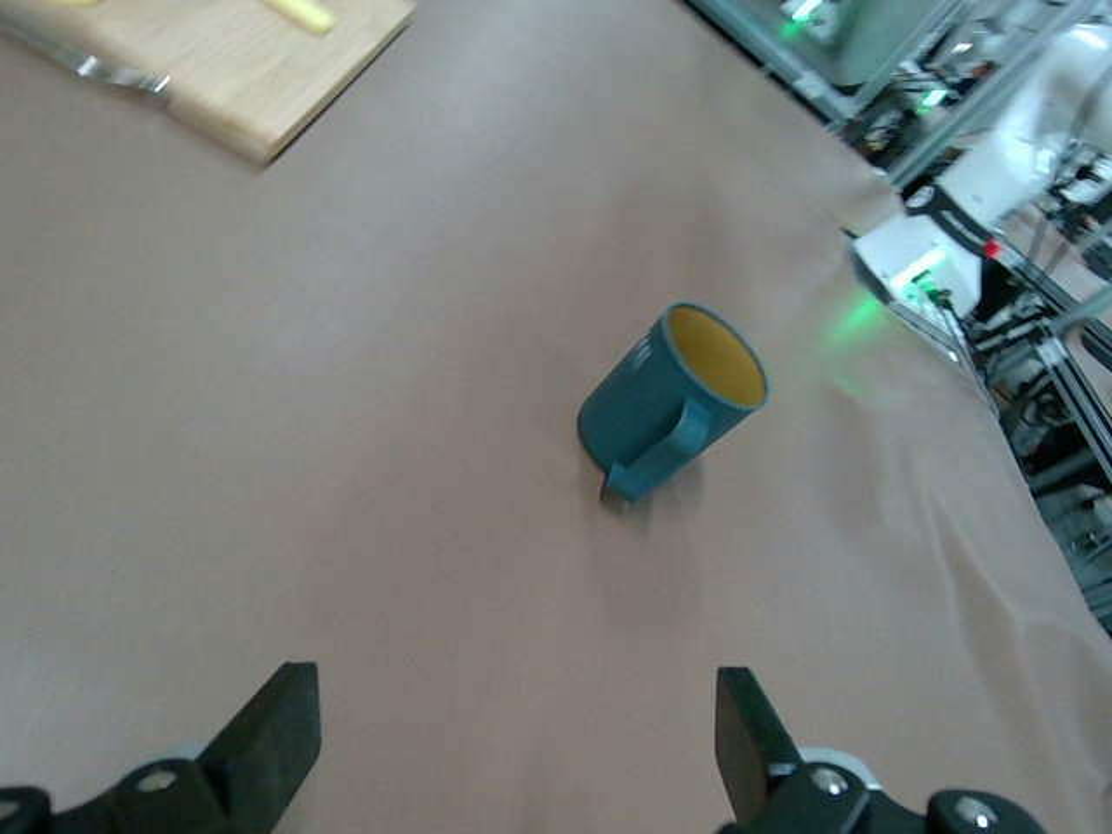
Compute the position of the handle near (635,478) relative to the camera in centimeters. Axis convention: x right, y up, z backward. [4.2, -3.1, -39.0]
Roughly where is the cup relative to the camera, in centimeters? Use x right, y up, z backward for the axes and give x, y, z. [6.9, 2.3, -36.3]
